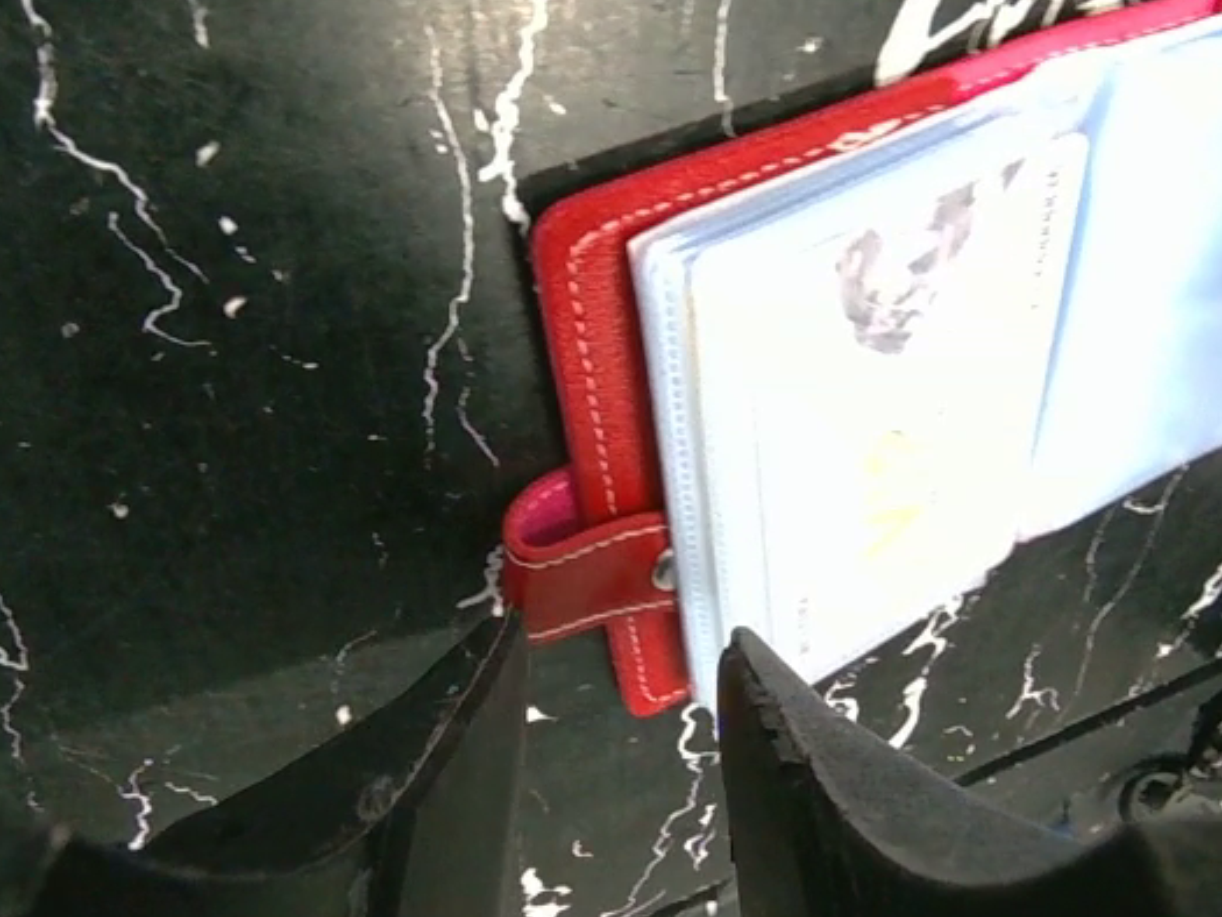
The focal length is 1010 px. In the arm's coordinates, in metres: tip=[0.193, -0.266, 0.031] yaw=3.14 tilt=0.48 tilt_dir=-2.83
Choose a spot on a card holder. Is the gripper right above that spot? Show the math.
Card holder: pixel (590, 562)
Where the gripper would land: (601, 612)
Gap right in the image: about -0.001 m
Gap up in the image: about 0.011 m
Image right, in the arm's axes = (cos(yaw), sin(yaw)) = (cos(3.14), sin(3.14)) = (-1.000, 0.002)
Image up, in the arm's axes = (-sin(yaw), cos(yaw)) = (-0.002, -1.000)
Move = gap right * image right + gap up * image up = -0.001 * (-1.000, 0.002) + 0.011 * (-0.002, -1.000) = (0.001, -0.011) m
Goal = tip + move = (0.193, -0.266) + (0.001, -0.011) = (0.194, -0.277) m
Length of the move = sqrt(0.001^2 + (-0.011)^2) = 0.011 m
Lined up (within 0.02 m)? 0.011 < 0.02, so yes
